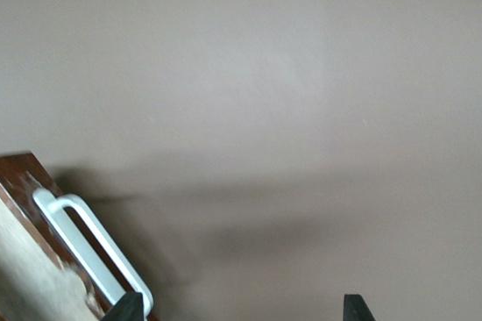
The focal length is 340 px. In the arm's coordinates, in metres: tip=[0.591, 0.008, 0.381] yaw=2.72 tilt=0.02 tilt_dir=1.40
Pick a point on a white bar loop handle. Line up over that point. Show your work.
White bar loop handle: at (52, 205)
Spot straight below the gripper: (256, 159)
Error right in the image ≈ -0.223 m
Error up in the image ≈ -0.021 m
Image right, in the arm's axes = (cos(yaw), sin(yaw)) = (cos(2.72), sin(2.72)) = (-0.912, 0.409)
Image up, in the arm's axes = (-sin(yaw), cos(yaw)) = (-0.409, -0.912)
Move = error right × image right + error up × image up = -0.223 × (-0.912, 0.409) + (-0.021) × (-0.409, -0.912) = (0.212, -0.072) m
Target = tip + move = (0.591, 0.008) + (0.212, -0.072) = (0.803, -0.064) m
Length of the move = √(0.212² + (-0.072)²) = 0.224 m
Lined up before the move (within 0.02 m)? 0.224 ≥ 0.02, so no
